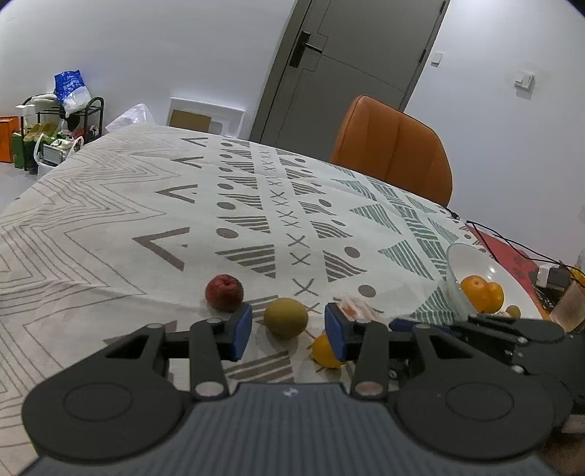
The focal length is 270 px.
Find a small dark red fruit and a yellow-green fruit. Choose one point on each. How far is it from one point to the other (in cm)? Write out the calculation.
Small dark red fruit: at (224, 291), depth ≈ 16.5 cm
Yellow-green fruit: at (285, 314), depth ≈ 16.1 cm
Gap in the image plane ≈ 4.0 cm
Depth gap = 16.5 − 16.1 = 0.4 cm
Straight-line distance = √(gap in the image plane² + depth gap²) = √(4.0² + 0.4²) = 4.0 cm
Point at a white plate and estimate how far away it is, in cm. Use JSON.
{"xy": [466, 260], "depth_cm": 31.2}
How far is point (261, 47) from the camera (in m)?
1.248
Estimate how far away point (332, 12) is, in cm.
113.0
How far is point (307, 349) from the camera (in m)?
0.171
